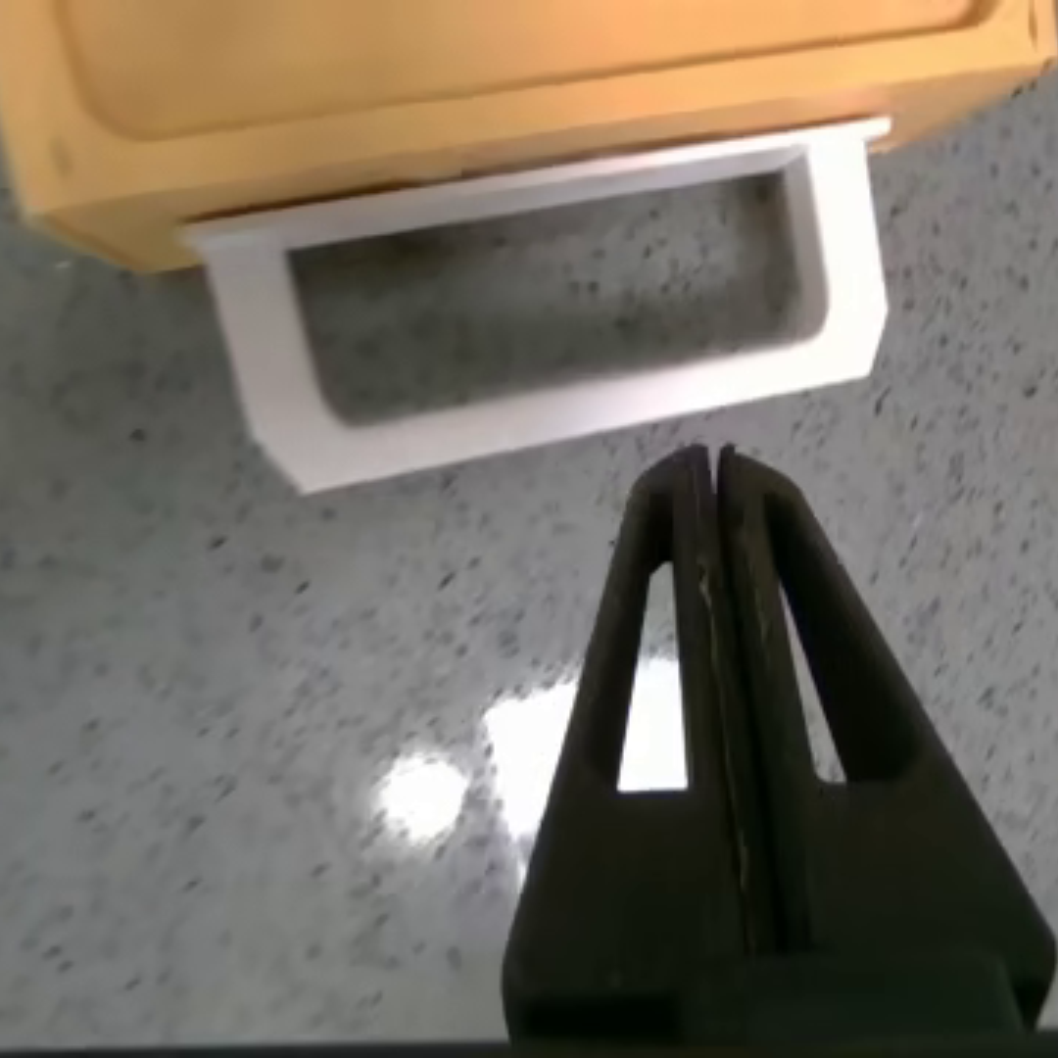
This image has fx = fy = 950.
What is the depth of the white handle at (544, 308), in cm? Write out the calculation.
Real size ≈ 14.4 cm
Edge pixels: (234, 360), (877, 253)
Size in the image = √((877 - 234)² + (360 - 253)²) = 652 px
Distance = focal length × real size / size in the image = 950 × 14.4 / 652 = 21.0 cm
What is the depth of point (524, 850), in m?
0.265
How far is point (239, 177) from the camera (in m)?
0.158
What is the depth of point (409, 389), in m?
0.243
